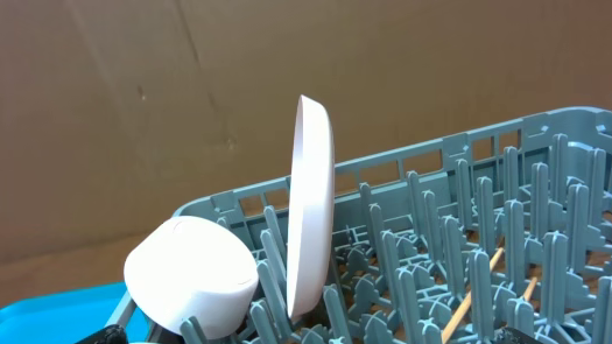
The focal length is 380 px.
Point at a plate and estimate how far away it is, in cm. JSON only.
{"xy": [312, 210], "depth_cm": 24.1}
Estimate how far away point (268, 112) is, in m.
0.580
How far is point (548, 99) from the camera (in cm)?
55.8
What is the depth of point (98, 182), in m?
0.638
